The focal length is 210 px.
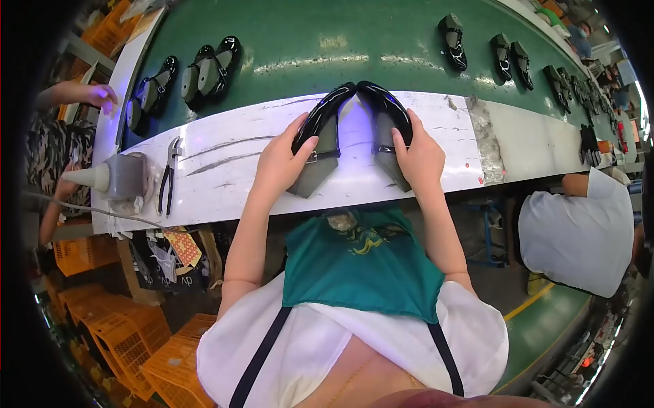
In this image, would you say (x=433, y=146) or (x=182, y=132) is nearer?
(x=433, y=146)

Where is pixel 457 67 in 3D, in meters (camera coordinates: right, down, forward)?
(0.378, -0.435, 0.498)

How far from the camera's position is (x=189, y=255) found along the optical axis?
0.495m

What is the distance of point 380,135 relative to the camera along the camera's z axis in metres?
0.371

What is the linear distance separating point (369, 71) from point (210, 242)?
0.738 metres

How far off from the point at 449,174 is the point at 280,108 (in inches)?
15.65

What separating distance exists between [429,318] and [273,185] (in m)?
0.292

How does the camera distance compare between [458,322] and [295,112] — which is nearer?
[458,322]

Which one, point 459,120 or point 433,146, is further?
point 459,120

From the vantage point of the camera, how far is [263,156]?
32.0 cm

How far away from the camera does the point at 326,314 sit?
0.737 feet

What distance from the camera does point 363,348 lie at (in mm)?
185

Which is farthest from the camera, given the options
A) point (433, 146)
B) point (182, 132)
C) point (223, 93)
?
point (223, 93)

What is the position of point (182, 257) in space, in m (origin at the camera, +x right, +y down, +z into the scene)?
(-0.494, 0.175, 0.495)

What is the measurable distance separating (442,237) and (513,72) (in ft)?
2.649

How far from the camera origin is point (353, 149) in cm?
41.5

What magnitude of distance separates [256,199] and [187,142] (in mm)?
287

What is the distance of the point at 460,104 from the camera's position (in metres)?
0.435

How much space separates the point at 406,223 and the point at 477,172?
0.278m

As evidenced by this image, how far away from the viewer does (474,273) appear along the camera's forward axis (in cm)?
95.7

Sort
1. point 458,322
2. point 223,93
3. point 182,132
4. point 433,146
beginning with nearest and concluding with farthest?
point 458,322, point 433,146, point 182,132, point 223,93

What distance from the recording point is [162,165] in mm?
366

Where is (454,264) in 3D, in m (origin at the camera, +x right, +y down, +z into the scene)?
(0.224, 0.125, 0.354)
